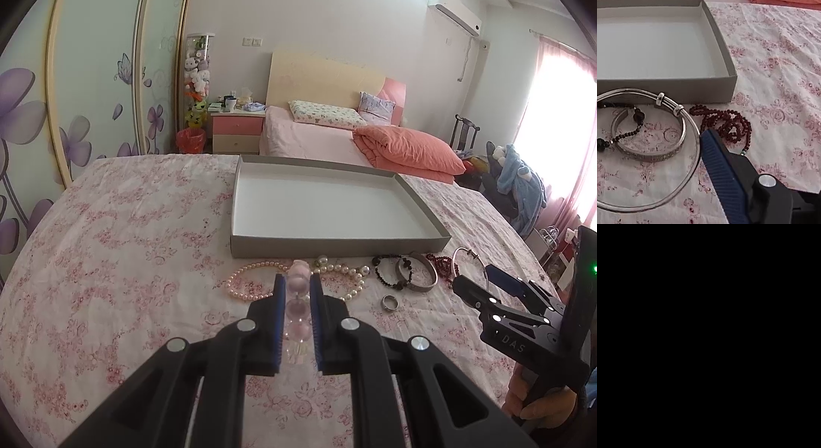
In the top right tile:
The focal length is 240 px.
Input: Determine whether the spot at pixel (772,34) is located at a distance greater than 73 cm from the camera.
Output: No
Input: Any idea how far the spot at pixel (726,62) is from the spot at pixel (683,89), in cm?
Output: 6.5
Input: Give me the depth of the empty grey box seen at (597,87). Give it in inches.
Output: 8.2
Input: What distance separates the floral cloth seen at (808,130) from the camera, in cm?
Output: 24.5
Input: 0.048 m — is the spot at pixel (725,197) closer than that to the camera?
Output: No
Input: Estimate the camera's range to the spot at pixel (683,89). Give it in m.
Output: 0.230
